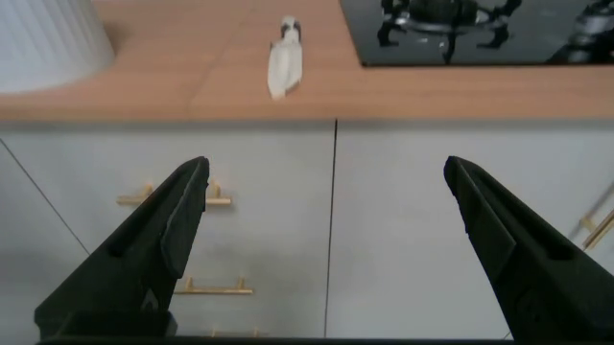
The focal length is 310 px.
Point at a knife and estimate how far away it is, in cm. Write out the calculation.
Pixel: (286, 62)
Edges: (269, 57), (302, 57)
Size in pixels = 302 - 269 = 33 px
True size ≈ 3.8 cm
Distance = focal length · true size / size in pixels = 310 · 3.8 / 33 = 35.7 cm
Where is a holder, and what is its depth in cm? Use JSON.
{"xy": [48, 42], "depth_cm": 33.7}
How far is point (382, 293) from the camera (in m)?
0.67
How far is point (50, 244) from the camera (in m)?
0.54
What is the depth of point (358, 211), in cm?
47.0
